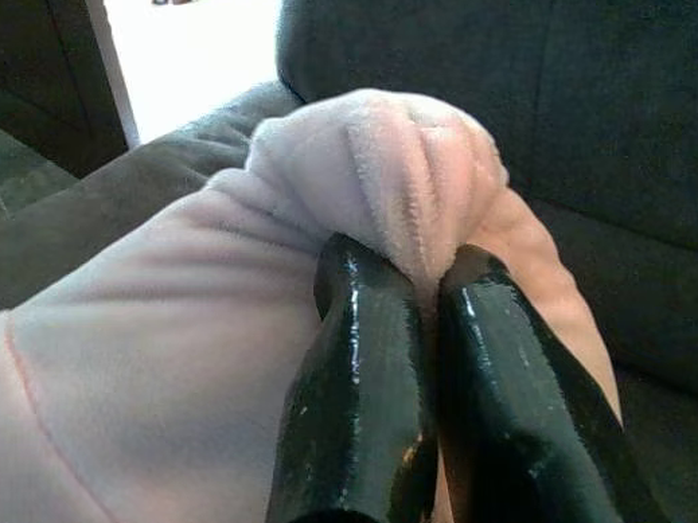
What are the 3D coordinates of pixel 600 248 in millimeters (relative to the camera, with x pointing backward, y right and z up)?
(-443, 202, 11)

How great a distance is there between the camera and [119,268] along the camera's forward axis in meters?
0.113

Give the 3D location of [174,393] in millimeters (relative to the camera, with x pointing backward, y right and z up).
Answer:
(-98, -31, -23)

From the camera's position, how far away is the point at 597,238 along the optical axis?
442 millimetres

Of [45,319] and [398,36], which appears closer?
[45,319]

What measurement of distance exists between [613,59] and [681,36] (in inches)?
1.70

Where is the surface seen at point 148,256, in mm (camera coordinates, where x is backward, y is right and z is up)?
(-114, -42, 1)

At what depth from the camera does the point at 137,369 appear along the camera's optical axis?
0.328ft

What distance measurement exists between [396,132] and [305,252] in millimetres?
33

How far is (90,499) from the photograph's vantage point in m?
0.090

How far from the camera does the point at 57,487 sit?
91mm

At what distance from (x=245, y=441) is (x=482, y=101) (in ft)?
1.313

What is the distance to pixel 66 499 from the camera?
90 mm

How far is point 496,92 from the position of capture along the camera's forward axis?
434mm

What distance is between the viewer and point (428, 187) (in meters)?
0.085

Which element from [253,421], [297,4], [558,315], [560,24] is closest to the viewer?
[253,421]

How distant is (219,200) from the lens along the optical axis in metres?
0.120

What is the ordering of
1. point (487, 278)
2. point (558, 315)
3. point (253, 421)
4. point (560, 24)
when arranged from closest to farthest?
point (487, 278) < point (253, 421) < point (558, 315) < point (560, 24)

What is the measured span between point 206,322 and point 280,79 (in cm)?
52.0

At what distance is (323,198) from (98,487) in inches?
2.41

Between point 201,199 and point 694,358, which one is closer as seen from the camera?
point 201,199

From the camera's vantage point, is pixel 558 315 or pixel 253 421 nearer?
pixel 253 421
